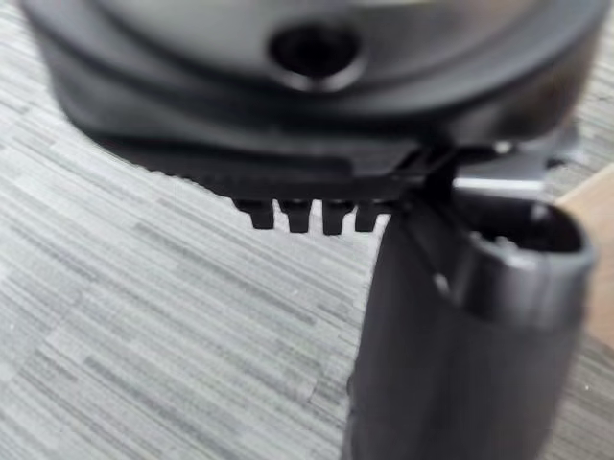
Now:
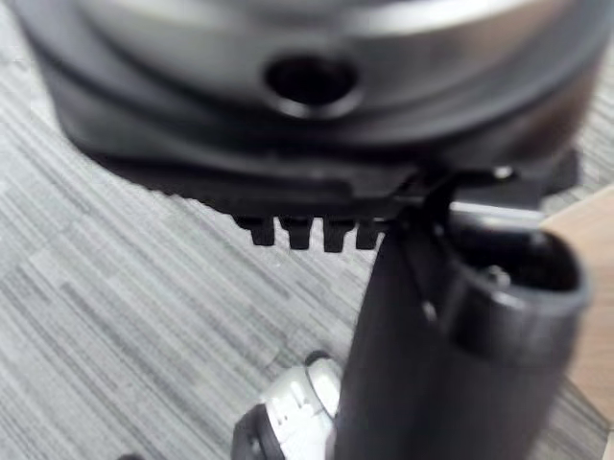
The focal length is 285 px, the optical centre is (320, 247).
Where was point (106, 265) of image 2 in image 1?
[124, 330]
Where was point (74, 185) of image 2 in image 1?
[76, 255]
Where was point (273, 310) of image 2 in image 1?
[302, 339]
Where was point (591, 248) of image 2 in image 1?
out of view
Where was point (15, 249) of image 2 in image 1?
[30, 333]
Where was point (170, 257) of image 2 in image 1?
[187, 307]
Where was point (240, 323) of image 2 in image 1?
[271, 360]
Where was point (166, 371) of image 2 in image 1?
[207, 426]
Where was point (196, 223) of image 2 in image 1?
[205, 268]
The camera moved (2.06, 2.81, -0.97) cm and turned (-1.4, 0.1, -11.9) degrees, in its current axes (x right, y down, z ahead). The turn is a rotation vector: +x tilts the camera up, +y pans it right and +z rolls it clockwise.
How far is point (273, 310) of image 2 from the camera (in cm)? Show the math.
Same point in image 1: (302, 339)
Lens distortion: small
With the camera's turn undone = (302, 339) rotated by (1.4, -0.1, 11.9) degrees = (284, 326)
Parallax in y = 326 - 310 = 16 px
Pixels from centre = 326 - 247 = 79 px
Depth = (focal length · move down - pixels from centre · move ahead) / parallax = (285 · 2.81 - 79 · (-0.97)) / 16 = (800.85 - (-76.63)) / 16 = 877.48 / 16 = 54.8 cm
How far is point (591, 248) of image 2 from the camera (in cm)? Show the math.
Same point in image 1: out of view, so can't triangulate
Estimated depth ≈ 33.9 cm
